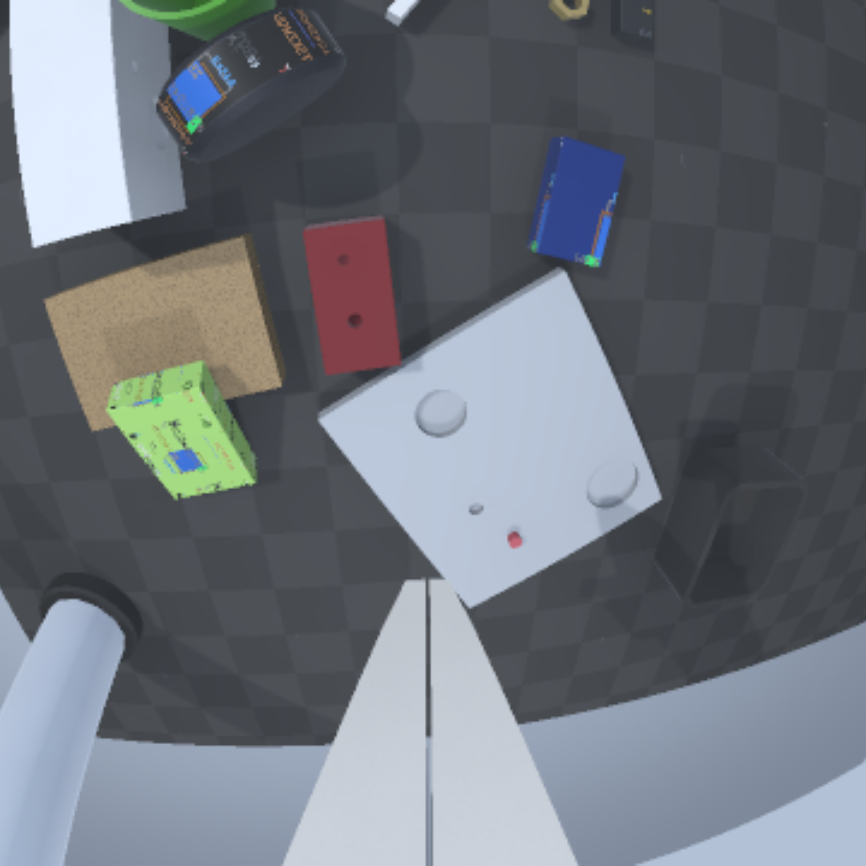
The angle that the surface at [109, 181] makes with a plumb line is 90 degrees.
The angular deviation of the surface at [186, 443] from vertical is 66 degrees.
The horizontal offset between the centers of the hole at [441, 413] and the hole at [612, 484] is 13.7 centimetres.
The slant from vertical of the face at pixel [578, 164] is 90 degrees.
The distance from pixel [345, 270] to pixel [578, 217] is 12.8 centimetres.
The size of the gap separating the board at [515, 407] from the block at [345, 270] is 0.9 centimetres.
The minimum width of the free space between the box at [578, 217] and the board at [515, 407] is 0.7 centimetres.
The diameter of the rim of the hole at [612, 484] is 4.1 centimetres.
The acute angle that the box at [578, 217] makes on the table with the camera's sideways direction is 79 degrees.
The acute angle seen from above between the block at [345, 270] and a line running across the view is 85 degrees.
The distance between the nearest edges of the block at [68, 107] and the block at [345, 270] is 6.9 centimetres.
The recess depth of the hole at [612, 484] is 0.6 centimetres.
